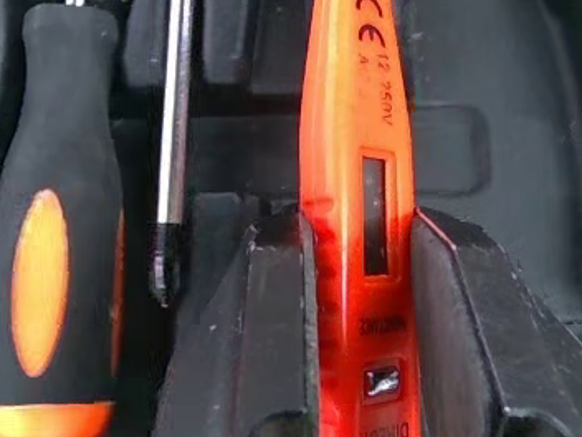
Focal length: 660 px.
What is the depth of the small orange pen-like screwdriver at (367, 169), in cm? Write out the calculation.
Real span ≈ 1.8 cm
Opposite edges: (300, 172), (414, 168)
Apparent span = √((414 - 300)² + (172 - 168)²) = 114 px
Depth = focal length · real span / apparent span = 660 · 1.8 / 114 = 10.4 cm
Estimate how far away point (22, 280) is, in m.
0.108
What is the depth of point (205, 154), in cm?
13.1
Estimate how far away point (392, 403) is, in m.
0.092
